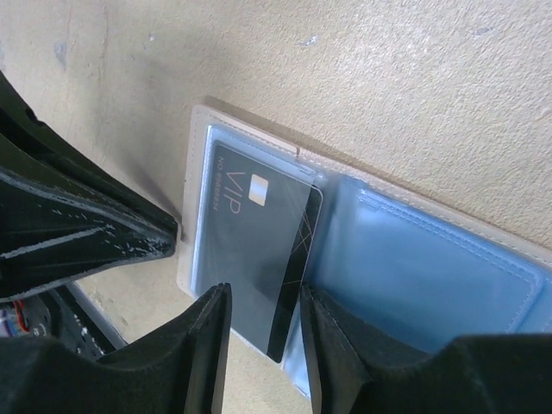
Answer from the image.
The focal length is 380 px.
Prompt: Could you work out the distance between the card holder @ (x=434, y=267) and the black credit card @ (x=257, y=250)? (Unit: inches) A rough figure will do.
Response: roughly 3 inches

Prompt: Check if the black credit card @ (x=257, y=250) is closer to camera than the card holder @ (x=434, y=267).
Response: no

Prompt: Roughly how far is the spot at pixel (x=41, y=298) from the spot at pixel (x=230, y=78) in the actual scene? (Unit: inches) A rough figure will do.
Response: roughly 12 inches

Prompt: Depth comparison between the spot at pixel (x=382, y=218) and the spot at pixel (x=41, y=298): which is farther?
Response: the spot at pixel (x=41, y=298)

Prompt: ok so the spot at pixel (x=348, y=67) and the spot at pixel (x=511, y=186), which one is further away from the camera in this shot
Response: the spot at pixel (x=348, y=67)

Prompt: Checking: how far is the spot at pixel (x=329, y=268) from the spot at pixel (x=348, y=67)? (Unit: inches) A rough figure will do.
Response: roughly 3 inches

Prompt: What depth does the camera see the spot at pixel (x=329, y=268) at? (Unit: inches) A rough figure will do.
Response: roughly 6 inches

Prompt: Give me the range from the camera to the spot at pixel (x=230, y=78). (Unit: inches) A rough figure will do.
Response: roughly 6 inches

